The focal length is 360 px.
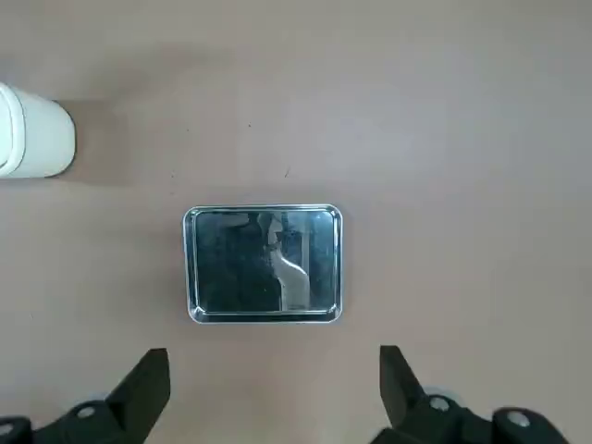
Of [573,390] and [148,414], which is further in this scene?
[573,390]

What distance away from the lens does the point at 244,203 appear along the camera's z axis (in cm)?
60.8

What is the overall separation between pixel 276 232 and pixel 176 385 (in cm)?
33.9

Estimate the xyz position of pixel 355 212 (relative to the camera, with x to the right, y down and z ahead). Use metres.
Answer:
(0.099, -0.019, 0.607)

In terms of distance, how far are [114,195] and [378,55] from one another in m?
0.498

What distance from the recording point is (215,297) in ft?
2.047

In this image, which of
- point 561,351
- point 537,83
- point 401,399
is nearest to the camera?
point 401,399

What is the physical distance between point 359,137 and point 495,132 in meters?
0.224

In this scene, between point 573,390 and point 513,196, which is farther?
point 573,390

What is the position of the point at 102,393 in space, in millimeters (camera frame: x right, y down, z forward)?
(-360, 314, 655)

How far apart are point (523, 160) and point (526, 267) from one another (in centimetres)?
18.4

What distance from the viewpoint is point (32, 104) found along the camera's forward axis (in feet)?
1.637

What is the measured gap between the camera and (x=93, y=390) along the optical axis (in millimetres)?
655

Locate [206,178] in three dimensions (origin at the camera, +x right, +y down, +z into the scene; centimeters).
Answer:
(-15.2, -7.7, 60.3)

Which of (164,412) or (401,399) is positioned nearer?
(401,399)

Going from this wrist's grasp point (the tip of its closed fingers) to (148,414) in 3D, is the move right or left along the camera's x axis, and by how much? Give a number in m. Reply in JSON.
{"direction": "left", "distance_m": 0.044}

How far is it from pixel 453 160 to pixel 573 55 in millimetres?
245

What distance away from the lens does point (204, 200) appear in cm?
60.8

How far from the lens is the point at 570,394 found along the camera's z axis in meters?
0.640

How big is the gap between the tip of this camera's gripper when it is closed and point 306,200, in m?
0.460

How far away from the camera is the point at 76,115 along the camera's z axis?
0.592m

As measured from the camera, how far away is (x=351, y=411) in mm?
652

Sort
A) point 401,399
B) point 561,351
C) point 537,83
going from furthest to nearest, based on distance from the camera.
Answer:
point 561,351, point 537,83, point 401,399

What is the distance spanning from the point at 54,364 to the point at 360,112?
2.315ft

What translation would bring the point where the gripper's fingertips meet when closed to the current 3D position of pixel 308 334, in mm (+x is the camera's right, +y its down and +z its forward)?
(28, 142, 479)

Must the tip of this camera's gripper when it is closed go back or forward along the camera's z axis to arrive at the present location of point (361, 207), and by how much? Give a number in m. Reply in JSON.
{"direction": "forward", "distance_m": 0.450}

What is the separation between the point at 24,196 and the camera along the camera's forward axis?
24.04 inches
